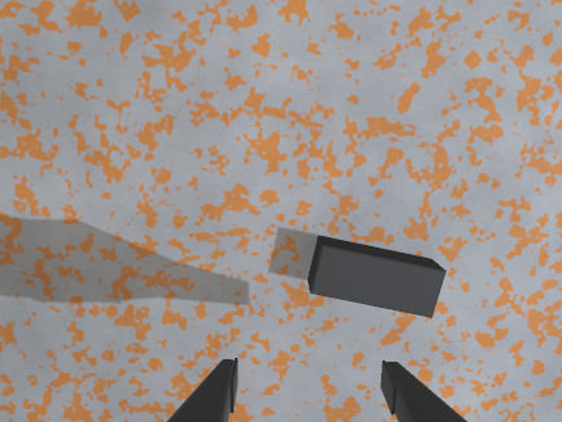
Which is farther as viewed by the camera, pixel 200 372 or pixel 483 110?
pixel 200 372

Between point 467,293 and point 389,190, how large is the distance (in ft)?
0.243

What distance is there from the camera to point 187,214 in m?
0.214

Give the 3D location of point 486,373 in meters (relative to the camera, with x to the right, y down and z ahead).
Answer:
(0.119, 0.094, 0.234)

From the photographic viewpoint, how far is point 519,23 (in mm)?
195

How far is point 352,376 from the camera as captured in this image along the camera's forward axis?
0.767 feet

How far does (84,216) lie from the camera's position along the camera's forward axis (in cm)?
21.3

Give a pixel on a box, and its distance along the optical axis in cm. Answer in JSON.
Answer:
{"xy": [375, 276], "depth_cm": 19.9}

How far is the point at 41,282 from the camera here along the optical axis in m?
0.221

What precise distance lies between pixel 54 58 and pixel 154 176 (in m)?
0.075

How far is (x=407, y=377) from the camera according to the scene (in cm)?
15.3

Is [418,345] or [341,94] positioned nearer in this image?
[341,94]

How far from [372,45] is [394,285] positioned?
0.120m

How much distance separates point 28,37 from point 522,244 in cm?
27.7

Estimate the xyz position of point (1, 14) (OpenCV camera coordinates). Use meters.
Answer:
(-0.136, -0.096, 0.193)

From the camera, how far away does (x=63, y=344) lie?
0.228 metres

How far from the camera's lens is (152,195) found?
0.211m
